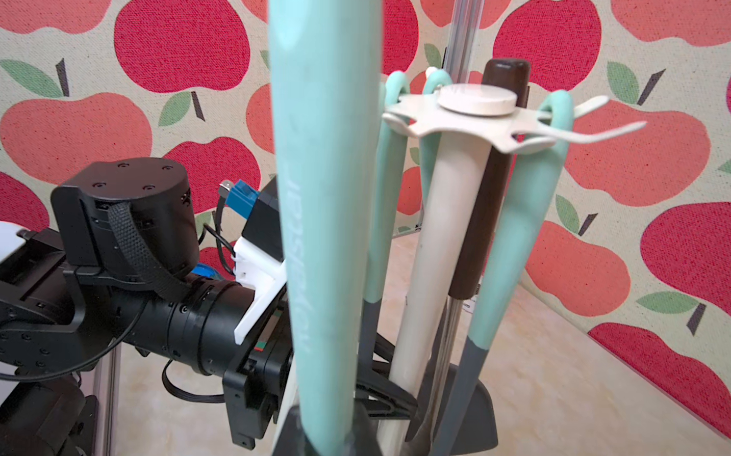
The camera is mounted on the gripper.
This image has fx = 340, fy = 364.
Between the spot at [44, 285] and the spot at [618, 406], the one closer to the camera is the spot at [44, 285].
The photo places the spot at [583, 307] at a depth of 649 mm.
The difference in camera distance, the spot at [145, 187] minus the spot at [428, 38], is -528 mm.
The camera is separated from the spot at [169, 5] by 449 mm.
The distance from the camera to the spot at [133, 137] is 495 mm.
